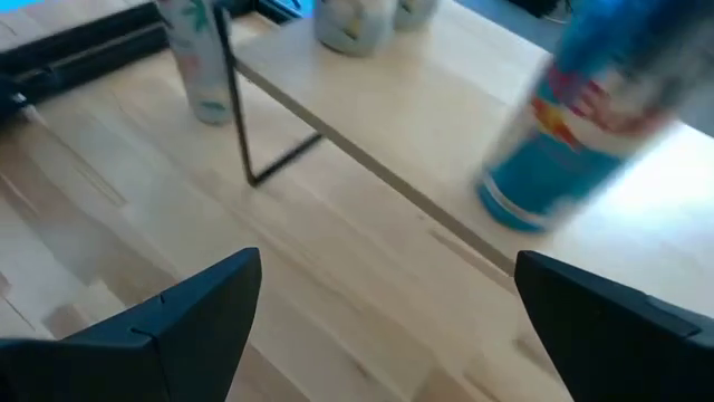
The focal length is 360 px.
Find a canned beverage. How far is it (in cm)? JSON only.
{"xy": [633, 60], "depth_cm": 11.2}
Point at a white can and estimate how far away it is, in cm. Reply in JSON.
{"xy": [196, 20], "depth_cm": 30.1}
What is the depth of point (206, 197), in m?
0.346
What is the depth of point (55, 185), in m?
0.331
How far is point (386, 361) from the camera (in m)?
0.284
